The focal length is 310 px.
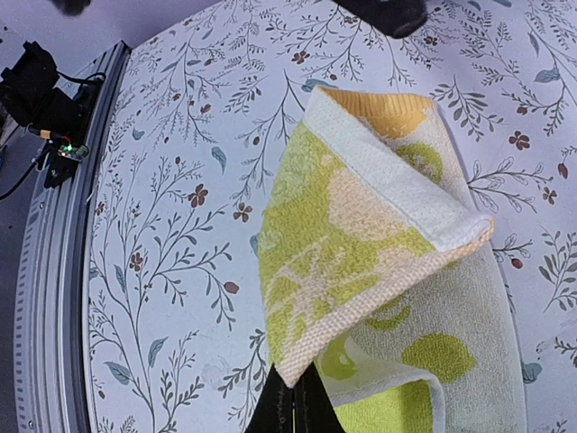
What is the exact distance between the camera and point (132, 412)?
0.180 m

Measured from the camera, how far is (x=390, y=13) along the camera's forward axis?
85mm

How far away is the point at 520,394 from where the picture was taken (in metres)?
0.115

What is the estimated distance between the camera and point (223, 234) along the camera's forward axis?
216 millimetres

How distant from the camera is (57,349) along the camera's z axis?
22.4cm

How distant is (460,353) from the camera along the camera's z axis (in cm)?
13.7

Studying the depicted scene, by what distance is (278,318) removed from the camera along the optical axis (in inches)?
3.44

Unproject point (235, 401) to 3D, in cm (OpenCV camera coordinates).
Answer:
(-3.4, 11.7, 16.6)

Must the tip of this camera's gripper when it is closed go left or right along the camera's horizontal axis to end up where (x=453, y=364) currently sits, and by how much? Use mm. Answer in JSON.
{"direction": "right", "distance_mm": 87}

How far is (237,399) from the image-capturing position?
166 mm

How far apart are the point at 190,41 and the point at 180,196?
25.2 centimetres

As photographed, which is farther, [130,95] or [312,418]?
[130,95]

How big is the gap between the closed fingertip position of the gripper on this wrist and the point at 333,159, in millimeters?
95

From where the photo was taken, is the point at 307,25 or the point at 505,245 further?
the point at 307,25

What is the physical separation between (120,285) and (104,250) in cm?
4.6

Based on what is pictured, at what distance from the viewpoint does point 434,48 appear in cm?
22.8

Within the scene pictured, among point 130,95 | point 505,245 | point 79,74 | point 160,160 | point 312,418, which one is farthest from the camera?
point 79,74

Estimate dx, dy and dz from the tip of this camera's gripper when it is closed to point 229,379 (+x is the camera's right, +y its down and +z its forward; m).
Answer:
(-0.040, 0.052, 0.080)

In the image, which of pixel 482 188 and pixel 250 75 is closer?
pixel 482 188

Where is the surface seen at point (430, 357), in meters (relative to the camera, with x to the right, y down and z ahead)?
(0.076, 0.077, 0.142)

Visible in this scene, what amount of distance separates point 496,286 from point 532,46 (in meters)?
0.238

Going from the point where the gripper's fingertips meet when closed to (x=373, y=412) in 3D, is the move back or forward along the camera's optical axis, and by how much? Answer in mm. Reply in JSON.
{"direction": "forward", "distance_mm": 41}

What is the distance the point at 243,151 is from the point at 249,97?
6.1 cm

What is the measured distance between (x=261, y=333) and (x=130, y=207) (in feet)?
0.571

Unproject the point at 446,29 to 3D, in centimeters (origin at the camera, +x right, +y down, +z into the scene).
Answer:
(15.2, -17.9, 23.4)

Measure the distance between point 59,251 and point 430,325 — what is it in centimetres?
35.6

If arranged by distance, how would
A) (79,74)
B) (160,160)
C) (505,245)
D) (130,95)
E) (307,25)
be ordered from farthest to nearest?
(79,74)
(130,95)
(307,25)
(160,160)
(505,245)
